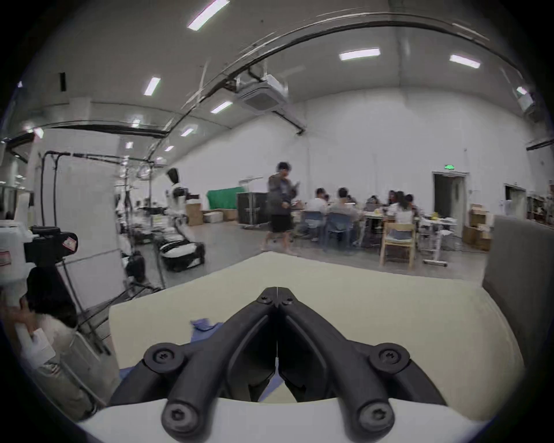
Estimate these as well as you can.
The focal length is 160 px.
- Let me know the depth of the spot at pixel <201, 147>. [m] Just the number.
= 10.28
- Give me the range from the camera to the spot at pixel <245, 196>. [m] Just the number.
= 5.51
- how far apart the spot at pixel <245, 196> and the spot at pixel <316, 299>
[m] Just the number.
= 5.04
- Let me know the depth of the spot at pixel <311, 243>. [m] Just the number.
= 3.86
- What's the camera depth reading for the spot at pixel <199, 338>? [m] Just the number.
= 0.50
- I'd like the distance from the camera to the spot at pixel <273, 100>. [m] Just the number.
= 3.02
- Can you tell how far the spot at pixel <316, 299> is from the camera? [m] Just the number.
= 0.80
